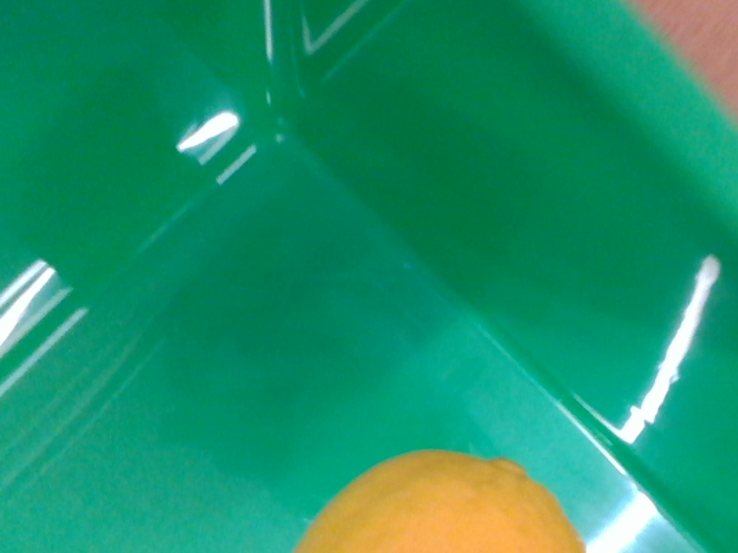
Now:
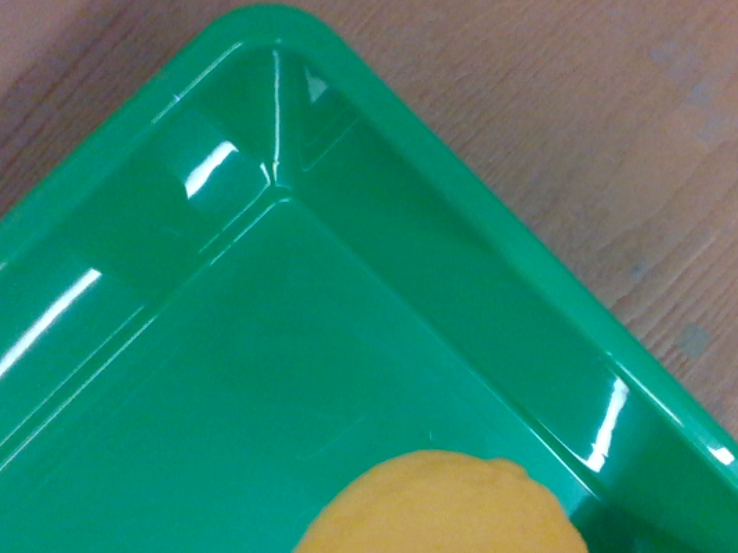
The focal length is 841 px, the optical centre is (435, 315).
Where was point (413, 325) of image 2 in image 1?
[470, 331]
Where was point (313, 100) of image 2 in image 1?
out of view
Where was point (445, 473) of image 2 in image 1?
moved
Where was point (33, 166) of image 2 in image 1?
out of view
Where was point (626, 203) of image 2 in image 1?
out of view
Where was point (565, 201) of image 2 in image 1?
hidden
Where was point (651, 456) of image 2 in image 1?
out of view
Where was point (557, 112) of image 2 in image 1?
[685, 13]
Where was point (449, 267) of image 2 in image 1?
[561, 233]
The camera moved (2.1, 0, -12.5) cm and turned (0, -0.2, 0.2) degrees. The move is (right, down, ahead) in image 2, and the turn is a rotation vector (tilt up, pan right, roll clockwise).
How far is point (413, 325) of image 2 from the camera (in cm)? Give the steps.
Match in image 1: (470, 331)
Lens distortion: small
Corrected for the turn = (470, 331) rotated by (0, 0.2, -0.2) degrees = (473, 331)
Disparity in x = 473 - 413 = 60 px
Pixels from centre = 473 - 435 = 38 px
Depth = (focal length * move right - pixels from centre * move ahead) / disparity = (841 * 2.1 - 38 * (-12.5)) / 60 = (1766.1 - (-475)) / 60 = 2241.1 / 60 = 37.4 cm
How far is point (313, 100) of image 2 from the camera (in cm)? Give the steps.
Match in image 1: out of view, so can't triangulate
Depth ≈ 26.0 cm
